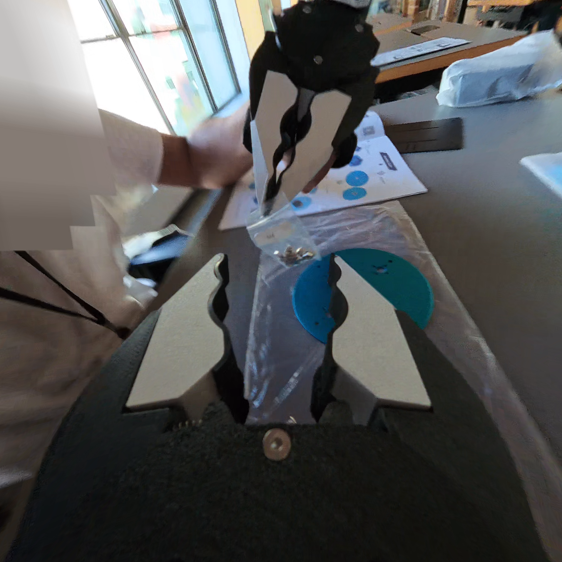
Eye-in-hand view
What distance is the spot at [240, 252] from the camera at? approximately 30.6 centimetres
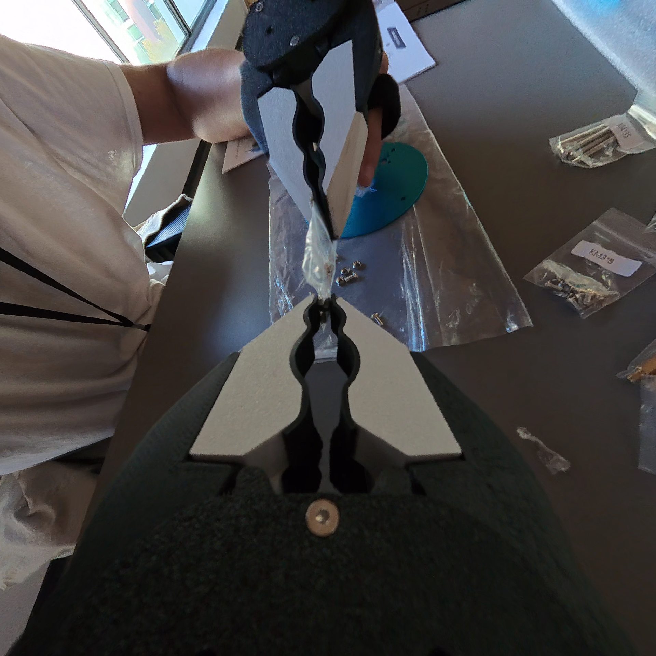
What distance is the spot at [326, 161] from the camera at? approximately 15.0 centimetres
